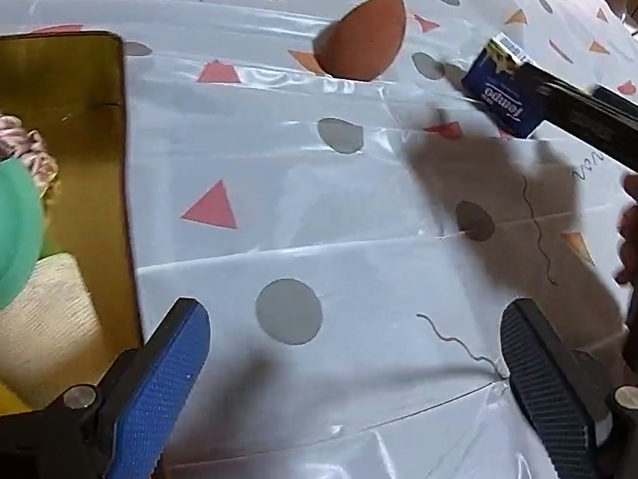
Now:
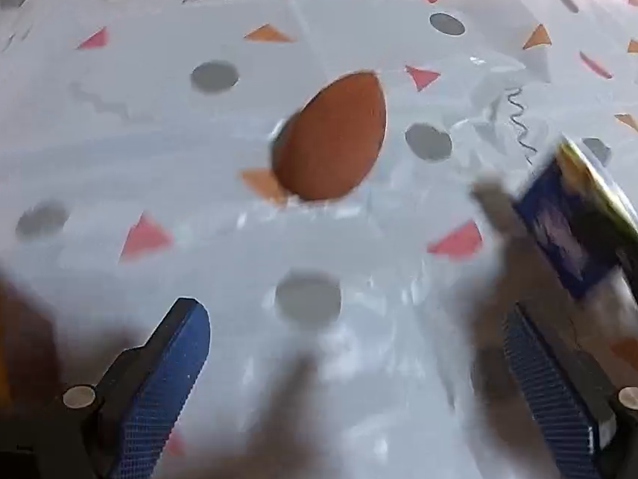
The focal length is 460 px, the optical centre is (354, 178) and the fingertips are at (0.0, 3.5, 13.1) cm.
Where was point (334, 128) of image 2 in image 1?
[370, 29]
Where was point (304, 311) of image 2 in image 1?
[336, 141]
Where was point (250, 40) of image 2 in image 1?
out of view
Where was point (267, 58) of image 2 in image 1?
out of view
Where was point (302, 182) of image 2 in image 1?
[340, 63]
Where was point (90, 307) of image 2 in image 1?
[169, 104]
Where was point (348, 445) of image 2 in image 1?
[362, 235]
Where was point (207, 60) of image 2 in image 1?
out of view
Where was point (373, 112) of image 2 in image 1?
[398, 25]
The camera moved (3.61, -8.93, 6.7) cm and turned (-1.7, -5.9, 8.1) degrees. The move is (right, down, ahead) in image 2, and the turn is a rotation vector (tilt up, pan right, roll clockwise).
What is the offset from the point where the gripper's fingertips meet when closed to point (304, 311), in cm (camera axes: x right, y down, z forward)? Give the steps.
Match in image 1: (336, 141)
Lens distortion: small
Corrected for the turn = (336, 141) rotated by (1.7, 5.9, -8.1) degrees = (377, 127)
Parallax in y = 127 − 311 = -184 px
Pixels from centre = 127 − 178 = -51 px
Depth = (focal length × move down − pixels from centre × move ahead) ÷ parallax = (460 × (-8.93) − (-51) × 6.7) ÷ (-184) = (-4107.8 − (-341.7)) ÷ (-184) = -3766.1 ÷ (-184) = 20.5 cm
Right of the camera ≈ -2.3 cm
Down from the camera ≈ 6.1 cm
From the fingertips = (right, down, depth) − fingertips = (-2.3, 6.1, 20.5) − (0.0, 3.5, 13.1) = (-2.3, 2.6, 7.4) cm
If I closed now, would that point be between the fingertips? no
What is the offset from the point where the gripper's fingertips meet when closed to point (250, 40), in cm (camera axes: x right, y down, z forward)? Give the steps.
Match in image 1: out of view, so can't triangulate
Depth ≈ 30.7 cm
Right of the camera ≈ -7.4 cm
Down from the camera ≈ -9.7 cm
From the fingertips = (right, down, depth) − fingertips = (-7.4, -9.7, 30.7) − (0.0, 3.5, 13.1) = (-7.4, -13.2, 17.6) cm
If I closed now, would that point be between the fingertips? no
